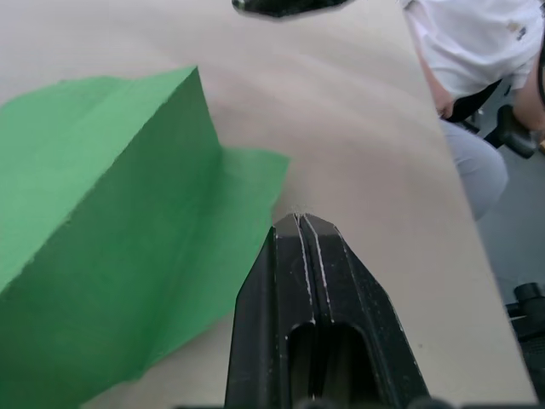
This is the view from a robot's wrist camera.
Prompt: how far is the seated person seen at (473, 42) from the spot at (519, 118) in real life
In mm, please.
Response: ~229 millimetres

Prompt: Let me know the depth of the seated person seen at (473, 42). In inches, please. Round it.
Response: 33 inches or so.

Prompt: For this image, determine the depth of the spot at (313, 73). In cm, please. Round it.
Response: 27 centimetres or so.

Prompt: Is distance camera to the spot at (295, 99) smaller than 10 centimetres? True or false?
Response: false

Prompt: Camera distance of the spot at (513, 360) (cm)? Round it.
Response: 15 centimetres or so.

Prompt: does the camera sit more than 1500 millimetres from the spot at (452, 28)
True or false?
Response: false

